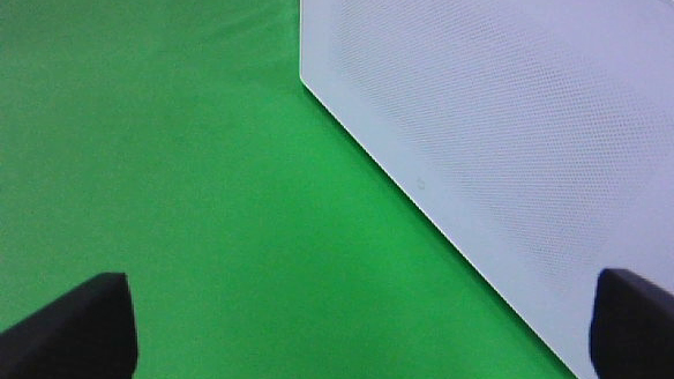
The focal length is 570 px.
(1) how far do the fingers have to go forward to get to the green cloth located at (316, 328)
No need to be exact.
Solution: 21 cm.
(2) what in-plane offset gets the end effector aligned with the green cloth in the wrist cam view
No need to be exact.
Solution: Left by 3 cm and down by 16 cm.
